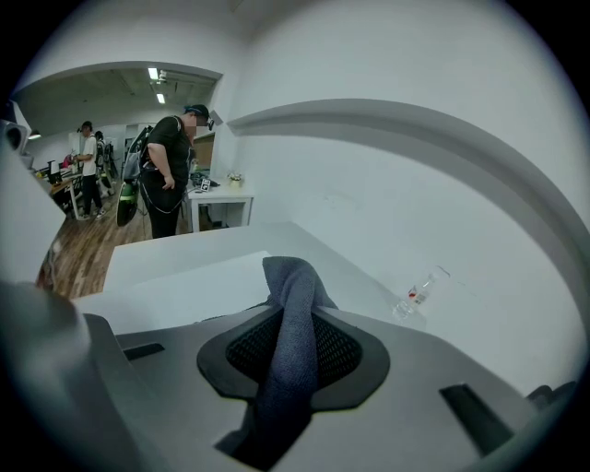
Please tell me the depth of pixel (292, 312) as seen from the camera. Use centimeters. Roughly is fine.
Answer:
About 10 centimeters.
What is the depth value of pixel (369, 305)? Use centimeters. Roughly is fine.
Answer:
About 51 centimeters.
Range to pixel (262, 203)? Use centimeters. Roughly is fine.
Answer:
About 125 centimeters.
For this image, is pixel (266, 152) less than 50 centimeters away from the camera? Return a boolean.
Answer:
False
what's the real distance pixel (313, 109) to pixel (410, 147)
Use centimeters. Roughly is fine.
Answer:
About 55 centimeters.
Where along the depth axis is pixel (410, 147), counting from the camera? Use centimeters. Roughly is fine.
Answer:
About 41 centimeters.
